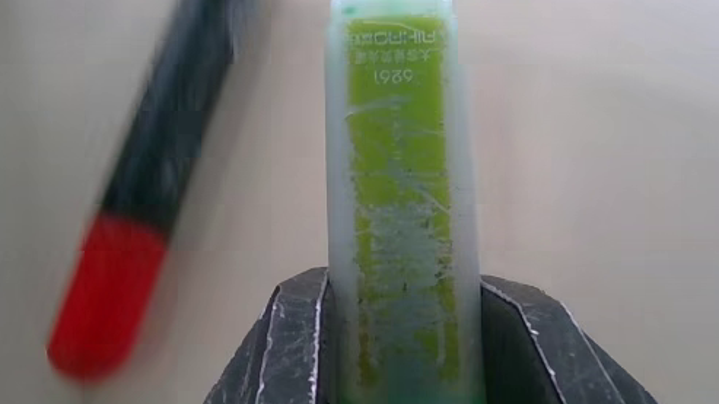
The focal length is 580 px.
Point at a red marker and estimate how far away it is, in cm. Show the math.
Location: (107, 299)
Endpoints: (126, 137), (192, 161)
Apparent span = sqrt((192 - 126)^2 + (161 - 137)^2) = 70 px
Physical span: about 1.6 cm
Distance = focal length * physical span / apparent span = 580 * 1.6 / 70 = 13.3 cm
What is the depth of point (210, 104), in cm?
14.3
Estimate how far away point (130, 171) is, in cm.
13.0
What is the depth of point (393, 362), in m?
0.082
